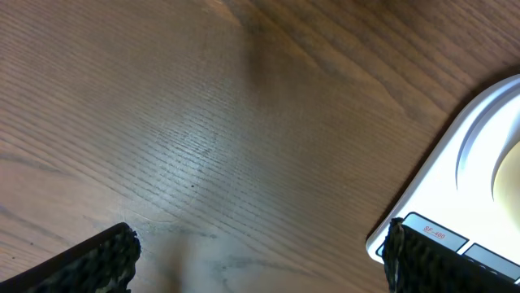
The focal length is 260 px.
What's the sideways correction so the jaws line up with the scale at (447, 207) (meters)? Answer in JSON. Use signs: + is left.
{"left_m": -0.163}
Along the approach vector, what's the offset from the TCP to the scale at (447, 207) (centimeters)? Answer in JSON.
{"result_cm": 11.3}
